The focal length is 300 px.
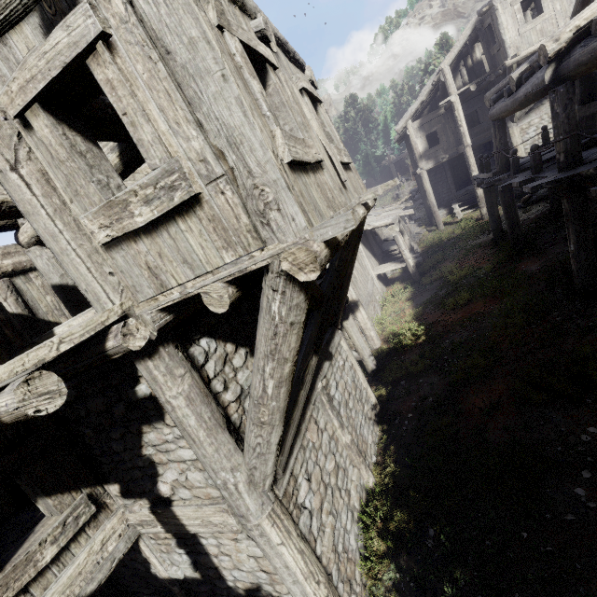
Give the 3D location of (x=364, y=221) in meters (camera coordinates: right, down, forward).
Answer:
(1.47, -1.72, 6.69)

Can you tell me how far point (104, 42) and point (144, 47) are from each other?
1.18 feet

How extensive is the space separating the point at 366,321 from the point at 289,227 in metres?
10.8

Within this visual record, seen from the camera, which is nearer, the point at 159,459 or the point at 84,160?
the point at 84,160

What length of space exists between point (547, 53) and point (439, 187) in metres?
18.2

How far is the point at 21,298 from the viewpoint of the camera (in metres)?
8.39

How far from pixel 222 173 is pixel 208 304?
3.92ft

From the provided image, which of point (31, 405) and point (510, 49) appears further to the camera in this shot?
point (510, 49)

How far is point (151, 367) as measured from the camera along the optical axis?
132 inches

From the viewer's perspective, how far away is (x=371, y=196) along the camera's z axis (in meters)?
4.92

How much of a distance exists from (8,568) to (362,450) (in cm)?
600

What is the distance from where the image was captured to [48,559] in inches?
152

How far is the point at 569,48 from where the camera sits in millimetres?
6074

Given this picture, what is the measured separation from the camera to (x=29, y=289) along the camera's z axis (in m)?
8.64

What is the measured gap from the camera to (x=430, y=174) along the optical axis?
22.9 metres

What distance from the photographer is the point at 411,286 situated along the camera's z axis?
51.4ft

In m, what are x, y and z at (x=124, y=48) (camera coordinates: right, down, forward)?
(-1.35, -1.93, 2.31)

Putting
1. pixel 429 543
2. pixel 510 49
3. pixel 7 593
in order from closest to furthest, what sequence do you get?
pixel 7 593, pixel 429 543, pixel 510 49

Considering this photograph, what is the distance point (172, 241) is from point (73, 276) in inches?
47.3

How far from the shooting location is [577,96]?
920 centimetres

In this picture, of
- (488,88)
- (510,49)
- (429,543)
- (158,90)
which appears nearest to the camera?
(158,90)

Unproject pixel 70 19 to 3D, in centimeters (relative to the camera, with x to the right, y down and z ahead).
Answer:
(-173, -211, 226)
